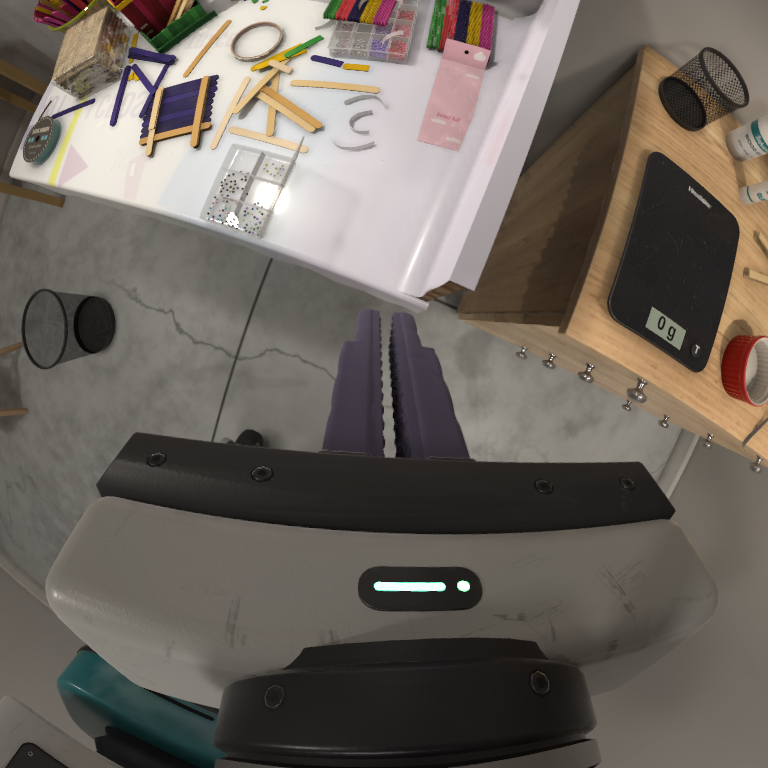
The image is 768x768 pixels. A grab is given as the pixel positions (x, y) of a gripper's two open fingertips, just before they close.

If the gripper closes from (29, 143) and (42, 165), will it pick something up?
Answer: Yes

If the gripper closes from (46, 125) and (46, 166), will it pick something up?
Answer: No

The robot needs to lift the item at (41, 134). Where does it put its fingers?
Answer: [[31, 167], [61, 123]]

